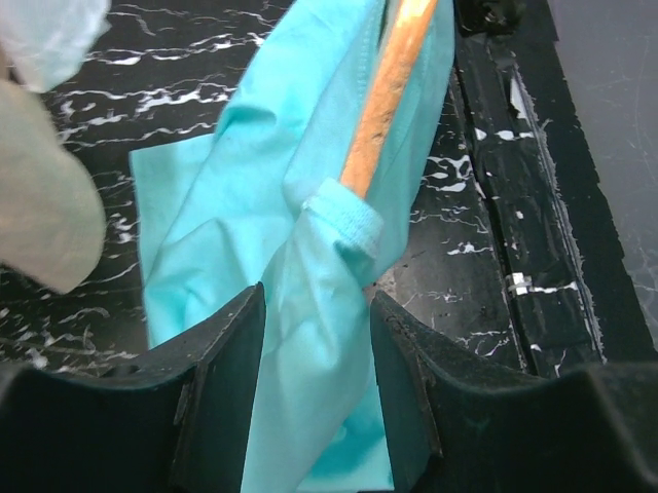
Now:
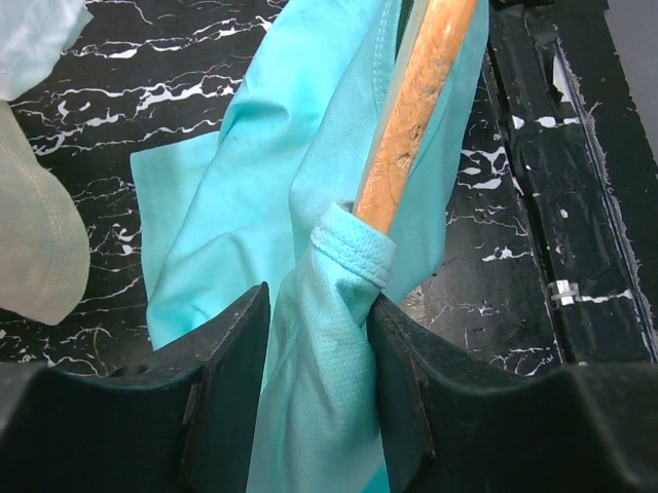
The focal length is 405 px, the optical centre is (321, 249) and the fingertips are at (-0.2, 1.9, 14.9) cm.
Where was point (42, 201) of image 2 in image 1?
[69, 178]
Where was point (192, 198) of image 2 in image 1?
[187, 192]
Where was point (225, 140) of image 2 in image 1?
[220, 140]
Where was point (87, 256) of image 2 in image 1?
[103, 229]
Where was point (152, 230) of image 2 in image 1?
[149, 220]
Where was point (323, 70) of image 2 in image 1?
[309, 81]
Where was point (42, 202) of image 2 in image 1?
[69, 179]
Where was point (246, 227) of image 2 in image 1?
[236, 218]
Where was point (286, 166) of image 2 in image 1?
[273, 166]
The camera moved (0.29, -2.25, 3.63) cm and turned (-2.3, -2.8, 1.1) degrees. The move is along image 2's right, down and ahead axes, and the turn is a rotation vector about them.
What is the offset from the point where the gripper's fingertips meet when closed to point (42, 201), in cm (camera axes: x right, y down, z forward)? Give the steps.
Match in image 1: (69, 178)
Lens distortion: small
Without the rotation = (69, 178) rotated by (2.3, 2.8, -1.1) degrees = (92, 168)
Shift in x = 92 - 42 = 50 px
Pixels from centre = 92 - 321 = -229 px
Depth = (focal length * move right - pixels from centre * move ahead) / shift = (405 * 0.29 - (-229) * 3.63) / 50 = (117.45 - (-831.27)) / 50 = 948.72 / 50 = 19.0 cm
Right of the camera ~ -13.3 cm
Down from the camera ~ -2.3 cm
Offset = (right, down, depth) - fingertips = (-13.3, -2.3, 19.0) - (-0.2, 1.9, 14.9) = (-13.1, -4.2, 4.1) cm
Would the fingertips close on that exact spot? no
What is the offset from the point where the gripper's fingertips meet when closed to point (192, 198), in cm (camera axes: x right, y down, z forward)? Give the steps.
Match in image 1: (187, 192)
Lens distortion: small
Without the rotation = (187, 192) rotated by (2.3, 2.8, -1.1) degrees = (207, 179)
Shift in y = 179 - 198 = -19 px
Pixels from centre = 179 - 249 = -70 px
Depth = (focal length * move down - pixels from centre * move ahead) / shift = (405 * (-2.25) - (-70) * 3.63) / (-19) = (-911.25 - (-254.1)) / (-19) = -657.15 / (-19) = 34.6 cm
Right of the camera = (x - centre x) * depth / focal length = (192 - 321) * 34.6 / 405 = -11.0 cm
Down from the camera = (y - centre y) * depth / focal length = (198 - 249) * 34.6 / 405 = -4.4 cm
Offset = (right, down, depth) - fingertips = (-11.0, -4.4, 34.6) - (-0.2, 1.9, 14.9) = (-10.8, -6.3, 19.7) cm
Would the fingertips close on that exact spot? no
